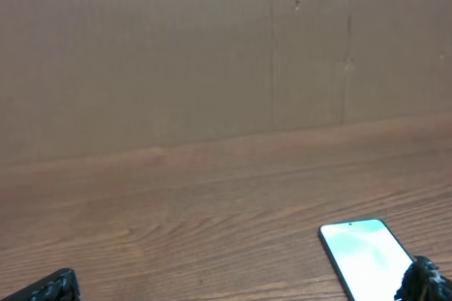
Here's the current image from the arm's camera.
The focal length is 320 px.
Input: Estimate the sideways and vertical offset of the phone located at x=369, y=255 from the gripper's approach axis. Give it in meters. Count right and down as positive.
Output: [0.137, 0.140]
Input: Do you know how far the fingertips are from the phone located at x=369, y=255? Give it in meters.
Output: 0.264
